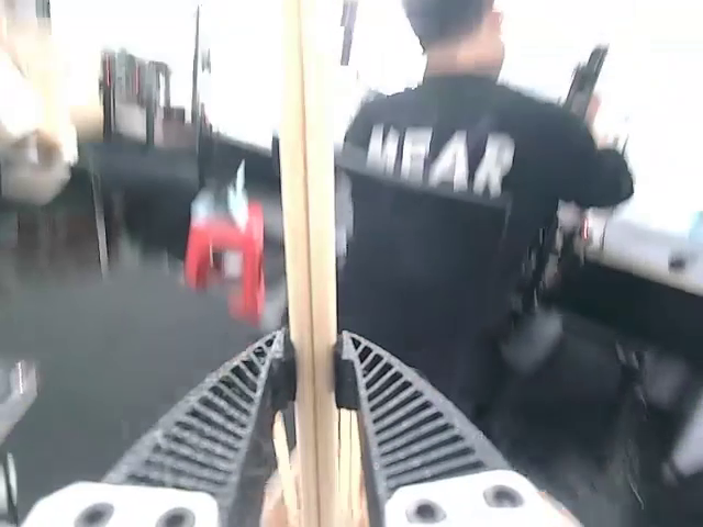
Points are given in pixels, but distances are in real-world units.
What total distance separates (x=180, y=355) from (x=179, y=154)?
1329 mm

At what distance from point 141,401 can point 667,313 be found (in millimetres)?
1259

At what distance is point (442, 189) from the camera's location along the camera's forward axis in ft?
2.382

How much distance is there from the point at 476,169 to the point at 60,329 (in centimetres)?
55.6

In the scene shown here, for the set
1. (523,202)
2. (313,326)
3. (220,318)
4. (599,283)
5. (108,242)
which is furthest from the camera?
(108,242)

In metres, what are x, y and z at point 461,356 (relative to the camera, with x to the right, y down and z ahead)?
(0.184, 0.159, 0.787)

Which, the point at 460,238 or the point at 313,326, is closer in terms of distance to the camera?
the point at 313,326

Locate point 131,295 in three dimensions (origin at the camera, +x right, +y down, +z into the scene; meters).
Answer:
(-0.259, 0.049, 0.607)

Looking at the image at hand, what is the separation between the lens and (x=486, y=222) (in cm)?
71.4

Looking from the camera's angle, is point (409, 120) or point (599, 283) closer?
point (409, 120)

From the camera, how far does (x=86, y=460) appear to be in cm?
39.5

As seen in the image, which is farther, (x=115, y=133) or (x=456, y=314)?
(x=115, y=133)

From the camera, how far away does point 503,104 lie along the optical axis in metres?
0.698

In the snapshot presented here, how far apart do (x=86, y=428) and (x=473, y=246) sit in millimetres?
531

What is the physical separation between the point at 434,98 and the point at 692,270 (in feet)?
3.123

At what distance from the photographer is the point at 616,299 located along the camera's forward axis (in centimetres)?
127.3

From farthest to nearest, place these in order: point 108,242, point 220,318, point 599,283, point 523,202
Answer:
point 108,242
point 599,283
point 523,202
point 220,318

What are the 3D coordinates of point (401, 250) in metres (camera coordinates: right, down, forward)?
(0.086, -0.007, 0.758)

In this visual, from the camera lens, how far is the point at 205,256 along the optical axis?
4.729 feet

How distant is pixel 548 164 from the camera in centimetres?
70.0

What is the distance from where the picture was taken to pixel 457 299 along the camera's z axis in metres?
0.757

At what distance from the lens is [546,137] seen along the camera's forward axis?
0.694 meters

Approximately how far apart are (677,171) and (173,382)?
1572 millimetres
